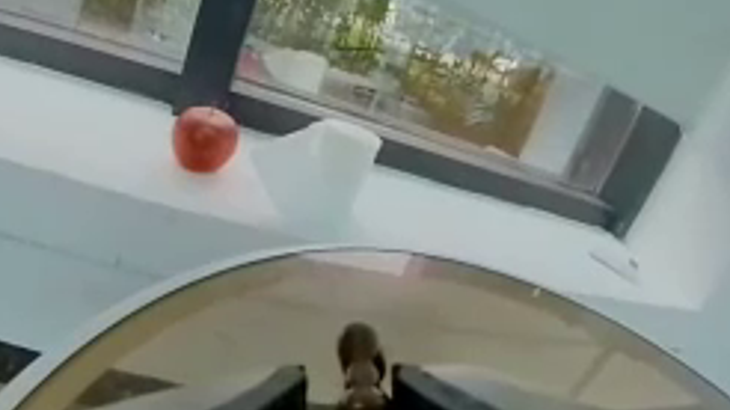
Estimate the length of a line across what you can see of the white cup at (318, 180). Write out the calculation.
Actual span ≈ 13.8 cm
Opposite edges: (270, 198), (376, 159)
Span in pixels = √((376 − 270)² + (198 − 159)²) = 113 px
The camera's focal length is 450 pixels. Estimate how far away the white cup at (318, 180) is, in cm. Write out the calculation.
Distance from the camera = focal length × actual span ÷ span in pixels = 450 × 13.8 ÷ 113 = 55.0 cm
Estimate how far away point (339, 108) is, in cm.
82.1
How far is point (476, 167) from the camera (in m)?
0.828
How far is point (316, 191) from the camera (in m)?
0.538
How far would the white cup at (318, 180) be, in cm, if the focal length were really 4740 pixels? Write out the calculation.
Distance from the camera = focal length × actual span ÷ span in pixels = 4740 × 13.8 ÷ 113 = 578.9 cm
